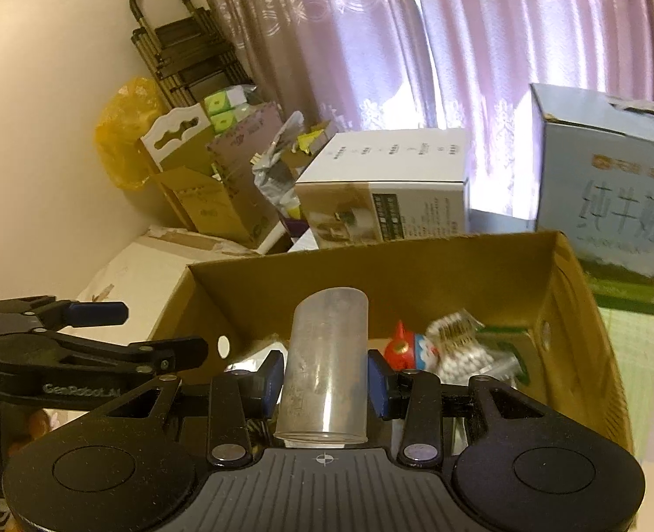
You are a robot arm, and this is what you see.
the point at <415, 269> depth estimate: 0.249 m
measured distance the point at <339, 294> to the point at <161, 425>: 0.092 m
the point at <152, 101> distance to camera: 1.074 m
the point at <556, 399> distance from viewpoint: 0.195 m
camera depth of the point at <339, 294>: 0.139 m
